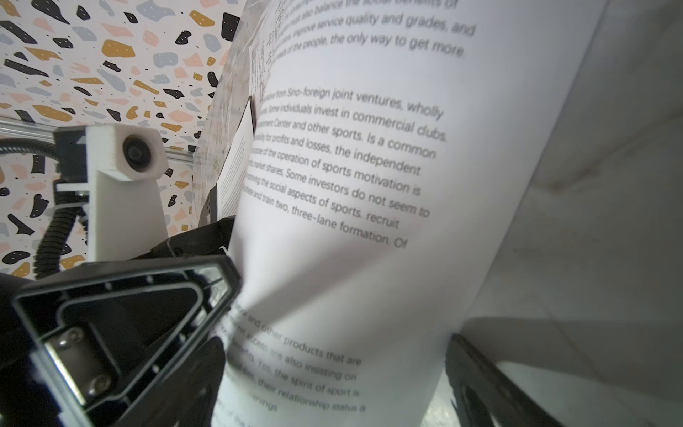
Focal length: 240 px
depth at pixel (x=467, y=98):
7.5 centimeters
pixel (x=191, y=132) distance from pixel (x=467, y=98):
87.0 centimeters
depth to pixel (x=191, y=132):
75.7 centimeters
